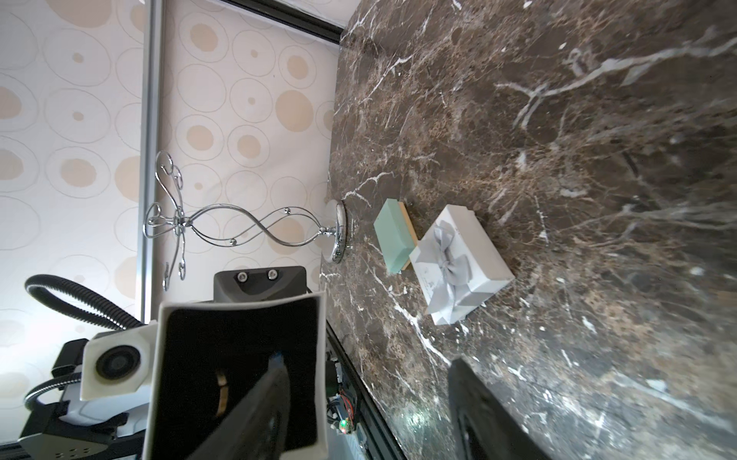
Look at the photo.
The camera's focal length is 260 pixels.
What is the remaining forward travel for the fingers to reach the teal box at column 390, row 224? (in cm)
24.4cm ahead.
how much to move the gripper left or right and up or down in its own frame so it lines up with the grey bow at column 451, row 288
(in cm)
It's 6.9cm to the right and 4.9cm down.
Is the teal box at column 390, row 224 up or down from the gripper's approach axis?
Move the gripper down.
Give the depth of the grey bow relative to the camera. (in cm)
Estimated at 21.4cm.
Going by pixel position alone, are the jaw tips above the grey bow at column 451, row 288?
No.
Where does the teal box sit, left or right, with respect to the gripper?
Right, judging by the image.
